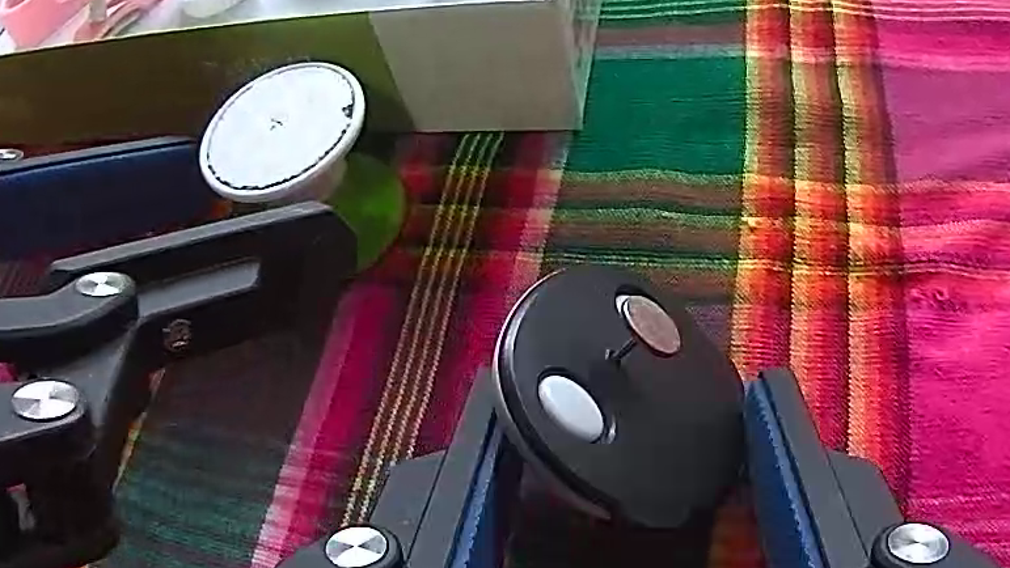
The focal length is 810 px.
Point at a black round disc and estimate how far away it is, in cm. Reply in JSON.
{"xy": [628, 426], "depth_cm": 10.6}
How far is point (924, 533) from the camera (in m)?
0.078
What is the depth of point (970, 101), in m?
0.166
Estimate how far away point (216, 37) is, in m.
0.156
